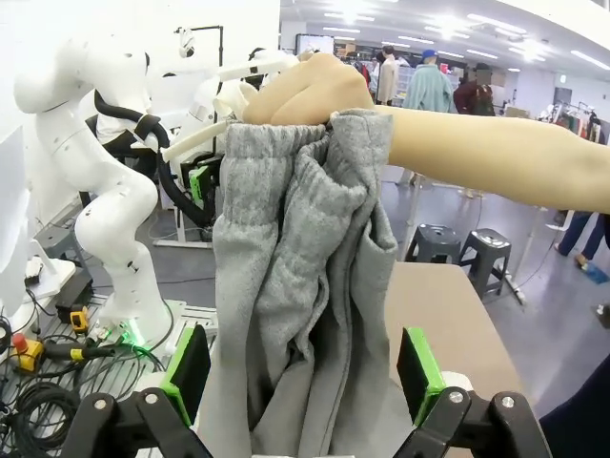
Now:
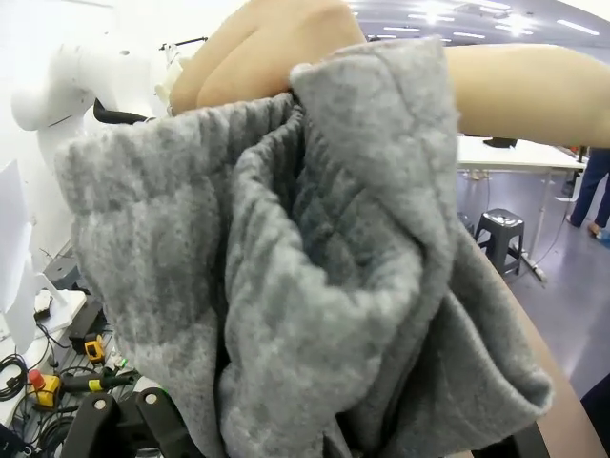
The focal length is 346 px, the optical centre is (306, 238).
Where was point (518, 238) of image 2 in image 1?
[504, 259]
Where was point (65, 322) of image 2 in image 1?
[53, 290]
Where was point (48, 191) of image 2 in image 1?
[46, 158]
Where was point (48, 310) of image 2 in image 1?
[37, 277]
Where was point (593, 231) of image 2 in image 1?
[579, 262]
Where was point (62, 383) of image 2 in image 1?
[44, 348]
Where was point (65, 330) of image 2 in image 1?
[52, 298]
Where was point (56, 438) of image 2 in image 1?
[34, 402]
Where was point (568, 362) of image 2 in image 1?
[538, 386]
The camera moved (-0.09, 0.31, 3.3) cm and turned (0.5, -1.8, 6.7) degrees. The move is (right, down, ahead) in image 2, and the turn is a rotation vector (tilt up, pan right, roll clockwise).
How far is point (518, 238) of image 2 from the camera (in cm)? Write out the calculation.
Match in image 1: (504, 259)
Lens distortion: too large to triangulate
Estimated depth ≈ 203.7 cm
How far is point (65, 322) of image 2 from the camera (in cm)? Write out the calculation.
Match in image 1: (53, 290)
Lens distortion: too large to triangulate
Estimated depth ≈ 80.1 cm
